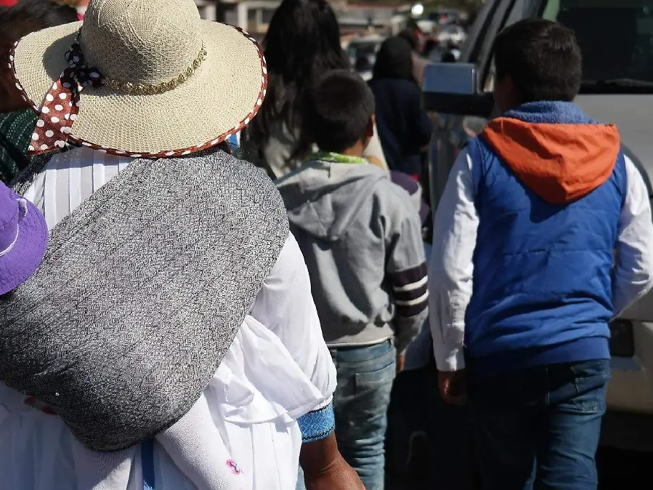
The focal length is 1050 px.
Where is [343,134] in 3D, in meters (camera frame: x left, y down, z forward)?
(-0.06, -0.40, 3.80)

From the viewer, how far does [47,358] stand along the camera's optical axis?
1.75 meters

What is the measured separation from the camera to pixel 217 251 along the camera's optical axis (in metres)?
1.87

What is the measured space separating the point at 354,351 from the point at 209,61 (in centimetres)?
187

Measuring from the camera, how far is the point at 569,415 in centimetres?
331

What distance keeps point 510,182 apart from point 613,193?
0.33 meters

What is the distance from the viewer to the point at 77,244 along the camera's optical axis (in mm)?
1790

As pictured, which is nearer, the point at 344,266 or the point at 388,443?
the point at 344,266

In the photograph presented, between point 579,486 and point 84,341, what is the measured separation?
207 cm

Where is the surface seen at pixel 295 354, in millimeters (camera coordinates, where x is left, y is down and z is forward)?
(61, 218, 2101)

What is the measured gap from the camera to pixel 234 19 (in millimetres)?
15219

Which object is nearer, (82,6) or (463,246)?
(463,246)

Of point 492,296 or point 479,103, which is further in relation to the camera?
point 479,103

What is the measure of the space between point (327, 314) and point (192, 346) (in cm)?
188

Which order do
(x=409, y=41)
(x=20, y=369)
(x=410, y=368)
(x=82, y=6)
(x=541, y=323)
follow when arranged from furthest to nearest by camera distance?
(x=409, y=41) > (x=82, y=6) > (x=410, y=368) > (x=541, y=323) > (x=20, y=369)

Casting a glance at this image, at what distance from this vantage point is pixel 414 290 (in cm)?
380

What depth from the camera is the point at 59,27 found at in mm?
2193

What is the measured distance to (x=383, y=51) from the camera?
8346 mm

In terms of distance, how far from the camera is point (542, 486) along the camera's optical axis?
3354 millimetres

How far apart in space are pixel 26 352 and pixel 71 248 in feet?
0.62

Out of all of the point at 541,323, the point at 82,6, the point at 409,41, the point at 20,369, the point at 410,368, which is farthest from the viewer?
the point at 409,41

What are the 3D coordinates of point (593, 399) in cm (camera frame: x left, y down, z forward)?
(-84, 49, 334)

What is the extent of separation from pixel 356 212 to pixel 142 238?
1.93 m
